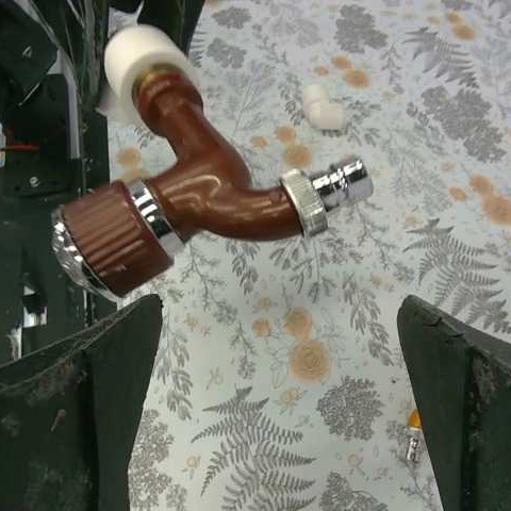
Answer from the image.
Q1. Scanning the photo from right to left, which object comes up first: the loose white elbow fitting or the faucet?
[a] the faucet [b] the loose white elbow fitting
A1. [b] the loose white elbow fitting

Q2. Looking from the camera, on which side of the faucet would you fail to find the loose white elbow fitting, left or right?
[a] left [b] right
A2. [a] left

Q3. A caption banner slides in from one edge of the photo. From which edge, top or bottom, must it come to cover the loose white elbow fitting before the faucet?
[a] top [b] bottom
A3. [a] top

